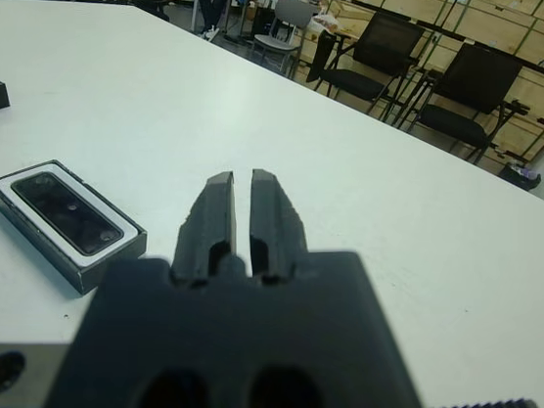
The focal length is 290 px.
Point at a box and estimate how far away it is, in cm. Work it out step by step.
Location: (75, 227)
Opposite edges: (37, 246), (94, 190)
Span in pixels = √((94 − 37)² + (246 − 190)²) = 80 px
Physical span ≈ 5.1 cm
Distance = focal length × physical span / span in pixels = 290 × 5.1 / 80 = 18.5 cm
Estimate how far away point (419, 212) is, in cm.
34.3
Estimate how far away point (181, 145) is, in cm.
33.1
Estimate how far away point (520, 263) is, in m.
0.31
